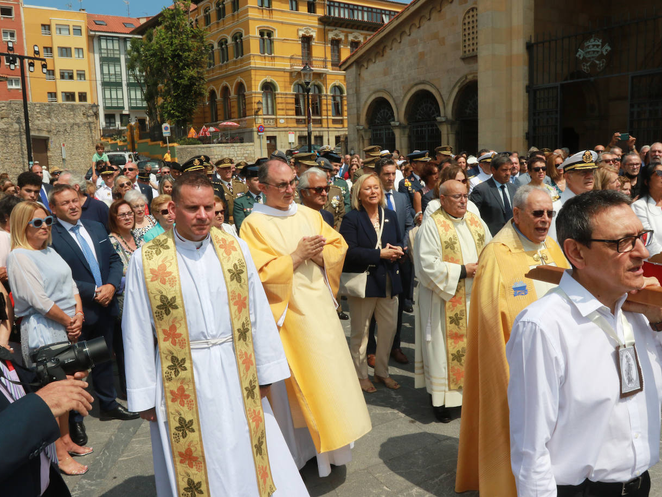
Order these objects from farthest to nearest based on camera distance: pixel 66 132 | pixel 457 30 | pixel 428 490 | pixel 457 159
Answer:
pixel 66 132 > pixel 457 30 > pixel 457 159 > pixel 428 490

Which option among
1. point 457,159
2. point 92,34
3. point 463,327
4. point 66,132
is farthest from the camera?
point 92,34

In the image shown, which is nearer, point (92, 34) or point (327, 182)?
point (327, 182)

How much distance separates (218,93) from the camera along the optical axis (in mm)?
49184

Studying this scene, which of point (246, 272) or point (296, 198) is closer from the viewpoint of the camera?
point (246, 272)

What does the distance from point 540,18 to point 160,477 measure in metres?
16.6

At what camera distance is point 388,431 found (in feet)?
14.8

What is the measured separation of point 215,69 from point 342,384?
163 feet

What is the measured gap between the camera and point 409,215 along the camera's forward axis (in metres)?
6.99

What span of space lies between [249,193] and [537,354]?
574 cm

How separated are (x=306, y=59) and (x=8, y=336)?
148ft

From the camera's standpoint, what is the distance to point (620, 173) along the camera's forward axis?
26.2ft

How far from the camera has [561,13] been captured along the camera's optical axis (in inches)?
648

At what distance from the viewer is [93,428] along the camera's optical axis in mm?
4860

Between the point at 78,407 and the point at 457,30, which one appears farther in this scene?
the point at 457,30

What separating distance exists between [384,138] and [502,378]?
21.4m

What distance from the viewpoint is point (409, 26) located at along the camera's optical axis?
2076 centimetres

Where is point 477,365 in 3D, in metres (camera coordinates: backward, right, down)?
(-3.43, 0.90, 0.72)

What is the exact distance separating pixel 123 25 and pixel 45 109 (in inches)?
1683

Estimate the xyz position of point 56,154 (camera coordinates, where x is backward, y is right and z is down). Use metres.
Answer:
(-35.59, -17.21, -5.86)

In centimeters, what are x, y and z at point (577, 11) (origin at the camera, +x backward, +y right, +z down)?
(-1703, 753, -724)

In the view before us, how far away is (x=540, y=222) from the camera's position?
335 cm

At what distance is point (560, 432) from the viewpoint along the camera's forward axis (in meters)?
2.01
